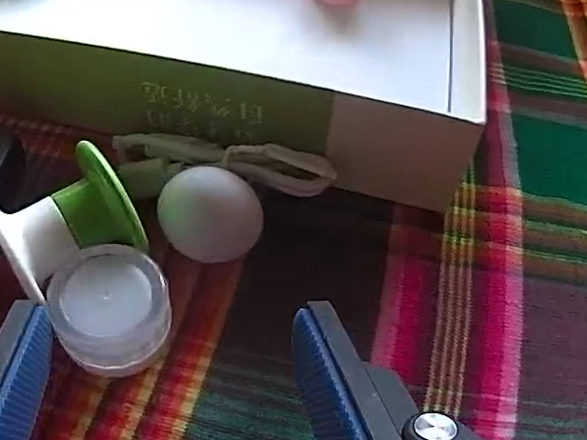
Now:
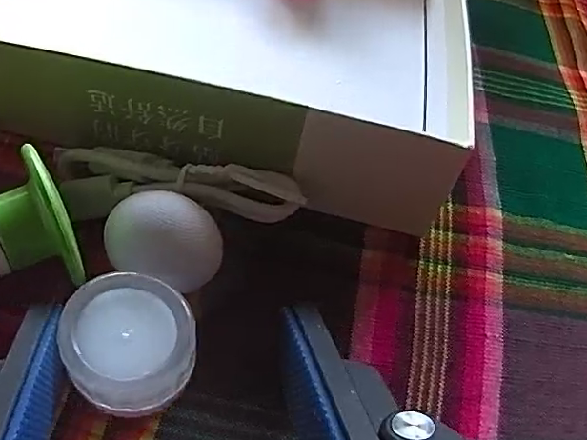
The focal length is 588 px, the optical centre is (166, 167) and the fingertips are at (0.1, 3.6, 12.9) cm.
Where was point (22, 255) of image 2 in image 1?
[87, 231]
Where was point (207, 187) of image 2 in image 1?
[248, 165]
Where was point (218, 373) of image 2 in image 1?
[255, 332]
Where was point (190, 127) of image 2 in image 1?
[232, 113]
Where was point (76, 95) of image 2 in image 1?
[132, 87]
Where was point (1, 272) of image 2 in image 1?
[68, 245]
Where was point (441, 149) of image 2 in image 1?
[460, 126]
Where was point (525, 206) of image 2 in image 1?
[544, 186]
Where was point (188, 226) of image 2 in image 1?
[231, 198]
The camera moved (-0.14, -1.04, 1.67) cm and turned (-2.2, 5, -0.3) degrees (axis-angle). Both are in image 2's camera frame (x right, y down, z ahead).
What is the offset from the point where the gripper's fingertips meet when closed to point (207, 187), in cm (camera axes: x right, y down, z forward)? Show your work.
In image 1: (248, 165)
Lens distortion: small
Corrected for the turn = (248, 165) rotated by (2.2, -5, 0.3) degrees = (196, 143)
Parallax in y = 143 - 187 = -44 px
Pixels from centre = 143 - 167 = -24 px
Depth = (focal length × move down - pixels from centre × move ahead) / parallax = (588 × (-1.04) - (-24) × 1.67) / (-44) = (-611.52 - (-40.08)) / (-44) = -571.44 / (-44) = 13.0 cm
Right of the camera = (x - centre x) × depth / focal length = (207 - 166) × 13.0 / 588 = 0.9 cm
Down from the camera = (y - centre y) × depth / focal length = (187 - 167) × 13.0 / 588 = 0.4 cm
From the fingertips = (right, down, depth) - fingertips = (0.9, 0.4, 13.0) - (0.1, 3.6, 12.9) = (0.8, -3.2, 0.1) cm
If I closed now, would that point be between the fingertips? no
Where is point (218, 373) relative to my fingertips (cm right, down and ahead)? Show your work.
In image 1: (255, 332)
Lens distortion: small
Corrected for the turn = (255, 332) rotated by (2.2, -5, 0.3) degrees = (202, 307)
Parallax in y = 307 - 373 = -66 px
Pixels from centre = 307 - 167 = 140 px
Depth = (focal length × move down - pixels from centre × move ahead) / parallax = (588 × (-1.04) - 140 × 1.67) / (-66) = (-611.52 - 233.8) / (-66) = -845.32 / (-66) = 12.8 cm
Right of the camera ≈ 1.2 cm
Down from the camera ≈ 4.7 cm
From the fingertips = (right, down, depth) - fingertips = (1.2, 4.7, 12.8) - (0.1, 3.6, 12.9) = (1.1, 1.1, -0.1) cm
If I closed now, would that point be between the fingertips? maybe
